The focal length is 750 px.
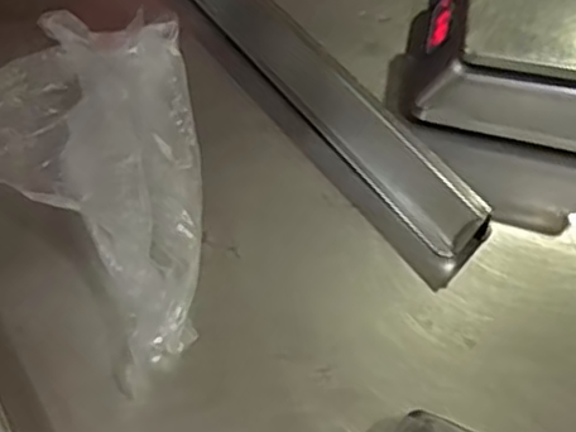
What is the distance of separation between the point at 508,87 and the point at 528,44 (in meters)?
0.05

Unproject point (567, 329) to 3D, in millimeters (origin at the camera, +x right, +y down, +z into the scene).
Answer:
(242, 102, 727)

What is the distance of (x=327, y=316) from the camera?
0.70 metres

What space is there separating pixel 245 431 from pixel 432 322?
8.03 inches

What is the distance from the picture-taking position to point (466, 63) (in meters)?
0.82

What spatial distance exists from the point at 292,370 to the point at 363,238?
0.17 metres

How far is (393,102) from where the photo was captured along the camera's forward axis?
2.936 feet

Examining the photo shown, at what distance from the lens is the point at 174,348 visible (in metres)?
0.63

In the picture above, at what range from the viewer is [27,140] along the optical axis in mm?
755

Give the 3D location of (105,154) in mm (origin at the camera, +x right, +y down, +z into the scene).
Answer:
(-176, -59, 700)

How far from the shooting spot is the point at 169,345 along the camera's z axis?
62.8cm

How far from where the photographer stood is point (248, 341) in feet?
2.18

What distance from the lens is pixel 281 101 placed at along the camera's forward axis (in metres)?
0.86

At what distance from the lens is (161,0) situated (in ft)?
3.17

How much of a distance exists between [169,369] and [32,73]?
41.1 cm

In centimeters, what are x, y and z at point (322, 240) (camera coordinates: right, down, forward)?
(3.0, 2.5, 75.7)
